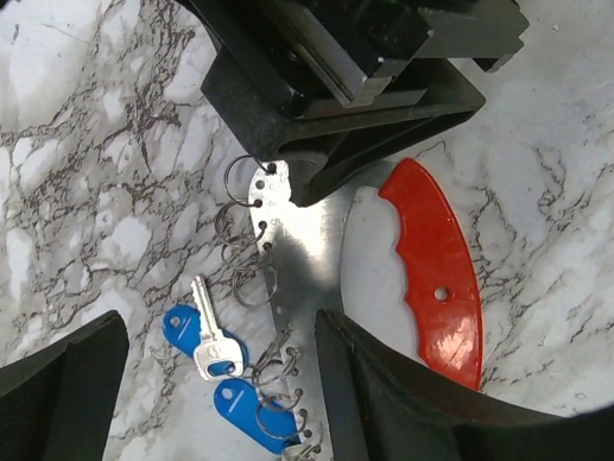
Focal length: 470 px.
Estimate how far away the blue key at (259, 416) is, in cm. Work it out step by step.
Physical size ≈ 4.7 cm
Edges: (218, 387), (296, 443)
Size in the image = √((296 - 218)² + (443 - 387)²) = 96 px
Depth = focal length × physical size / size in the image = 470 × 4.7 / 96 = 23.0 cm
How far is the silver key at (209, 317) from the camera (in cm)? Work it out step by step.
Physical size ≈ 5.1 cm
Edges: (202, 277), (222, 379)
Size in the image = √((222 - 202)² + (379 - 277)²) = 104 px
Depth = focal length × physical size / size in the image = 470 × 5.1 / 104 = 23.0 cm
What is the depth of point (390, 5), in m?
0.075
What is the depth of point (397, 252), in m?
0.204
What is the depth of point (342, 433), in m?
0.116
